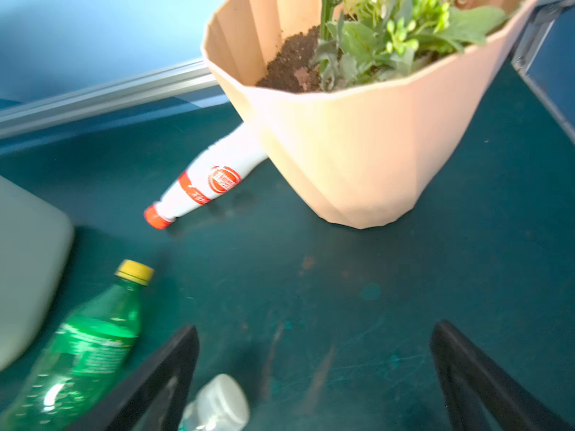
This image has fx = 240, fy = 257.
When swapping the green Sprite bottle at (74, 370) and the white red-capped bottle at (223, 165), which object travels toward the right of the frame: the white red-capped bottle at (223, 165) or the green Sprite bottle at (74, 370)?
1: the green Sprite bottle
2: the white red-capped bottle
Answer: 1: the green Sprite bottle
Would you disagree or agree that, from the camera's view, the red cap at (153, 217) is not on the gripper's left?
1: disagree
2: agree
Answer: 1: disagree
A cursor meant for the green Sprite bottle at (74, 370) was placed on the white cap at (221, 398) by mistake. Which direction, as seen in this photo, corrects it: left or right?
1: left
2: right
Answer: 1: left
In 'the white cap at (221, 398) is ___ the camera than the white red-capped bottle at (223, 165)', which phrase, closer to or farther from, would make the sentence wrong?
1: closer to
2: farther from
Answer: 2: farther from
